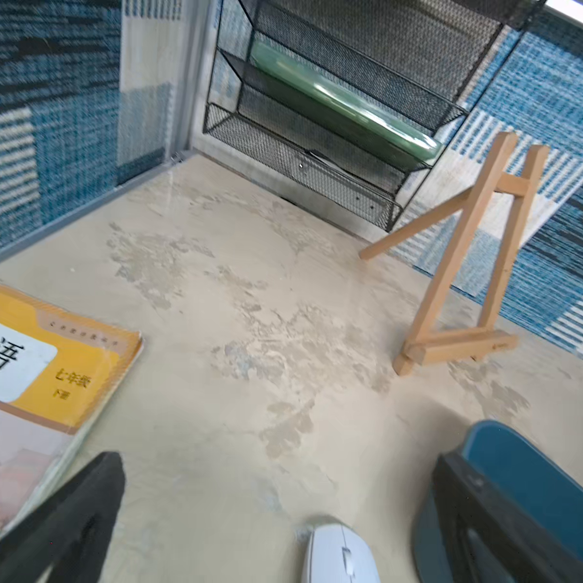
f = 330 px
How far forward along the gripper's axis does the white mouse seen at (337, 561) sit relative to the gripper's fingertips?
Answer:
0.056 metres.
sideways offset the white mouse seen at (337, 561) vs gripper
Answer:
That's 0.038 metres to the right.
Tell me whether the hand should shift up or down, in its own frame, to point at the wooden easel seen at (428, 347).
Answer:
Go down.
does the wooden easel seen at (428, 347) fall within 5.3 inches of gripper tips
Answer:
No.
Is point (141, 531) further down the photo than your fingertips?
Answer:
Yes.
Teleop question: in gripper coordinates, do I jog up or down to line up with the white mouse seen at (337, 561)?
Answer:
You'd move down.
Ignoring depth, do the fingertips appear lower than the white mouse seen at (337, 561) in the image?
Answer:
No.
